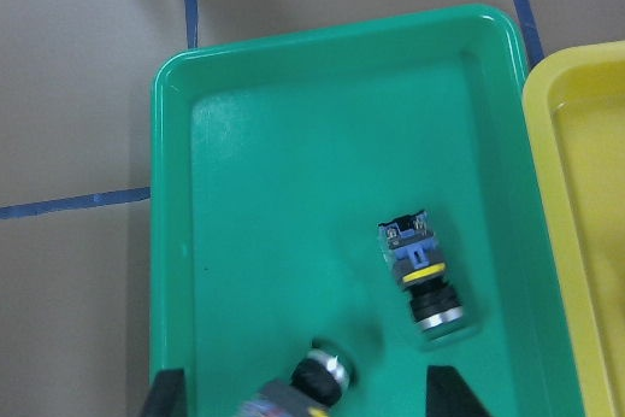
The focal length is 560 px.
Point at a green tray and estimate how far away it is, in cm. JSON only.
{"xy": [299, 140], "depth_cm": 39.6}
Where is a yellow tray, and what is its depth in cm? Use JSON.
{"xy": [585, 95], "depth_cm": 36.2}
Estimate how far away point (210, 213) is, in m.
0.393
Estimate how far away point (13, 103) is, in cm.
45.4
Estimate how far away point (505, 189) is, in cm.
35.9
